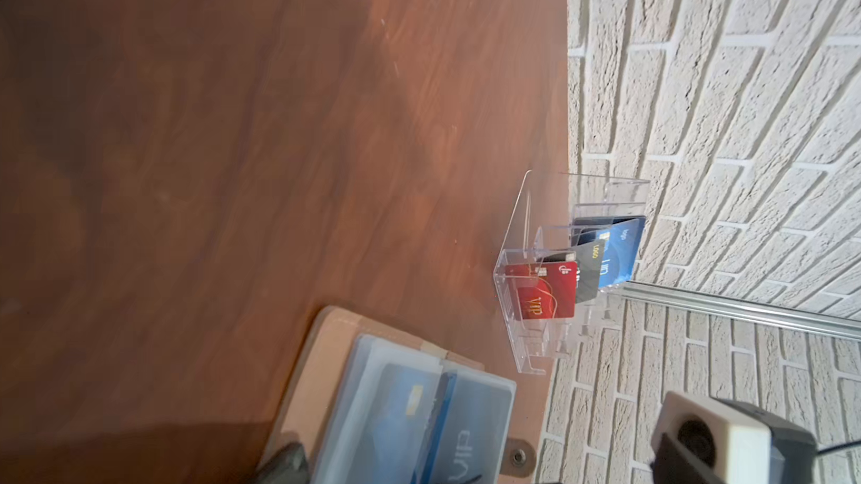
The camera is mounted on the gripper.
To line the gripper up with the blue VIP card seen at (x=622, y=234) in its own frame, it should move 11.4 centimetres right and 3.0 centimetres down.
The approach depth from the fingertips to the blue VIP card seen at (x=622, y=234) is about 19.9 centimetres.
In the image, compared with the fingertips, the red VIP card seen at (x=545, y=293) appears higher.
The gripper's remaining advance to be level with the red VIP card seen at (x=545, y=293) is 18.7 centimetres.
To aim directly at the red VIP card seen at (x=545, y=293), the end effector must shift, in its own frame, down.
